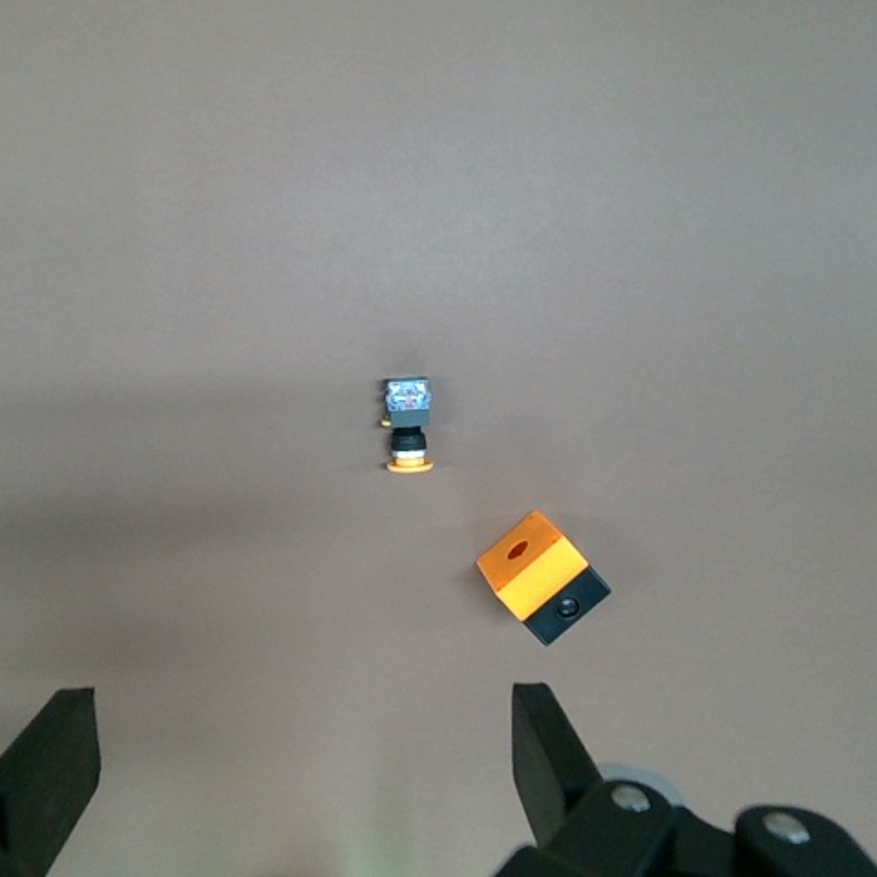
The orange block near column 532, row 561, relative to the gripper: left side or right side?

My answer: right.

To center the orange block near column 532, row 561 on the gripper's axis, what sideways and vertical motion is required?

Move 15.8 cm to the right and 8.2 cm down.

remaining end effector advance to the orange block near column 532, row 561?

The orange block near column 532, row 561 is 39.0 cm ahead.

